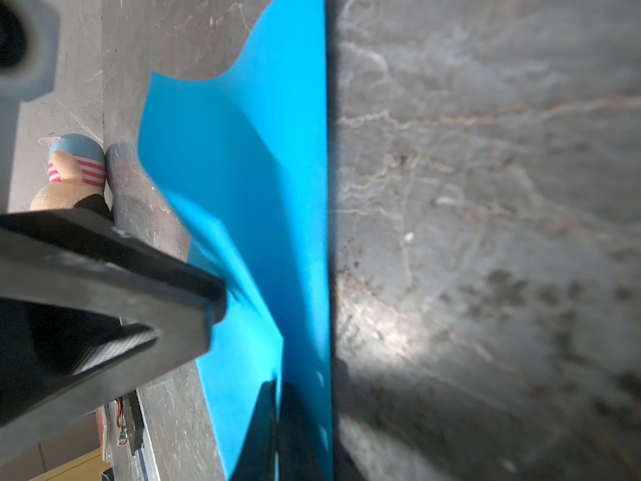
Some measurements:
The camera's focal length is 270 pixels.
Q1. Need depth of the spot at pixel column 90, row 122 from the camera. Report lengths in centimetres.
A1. Maybe 42.0cm.

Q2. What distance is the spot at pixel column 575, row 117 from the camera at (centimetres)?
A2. Roughly 4.5cm.

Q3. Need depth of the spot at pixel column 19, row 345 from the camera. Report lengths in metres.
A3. The spot at pixel column 19, row 345 sits about 0.069m away.

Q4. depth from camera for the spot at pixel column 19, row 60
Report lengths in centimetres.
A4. Maybe 7.4cm.

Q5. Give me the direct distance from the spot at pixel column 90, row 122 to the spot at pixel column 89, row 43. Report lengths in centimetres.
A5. Straight line: 11.5cm.

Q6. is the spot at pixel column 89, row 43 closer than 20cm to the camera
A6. no

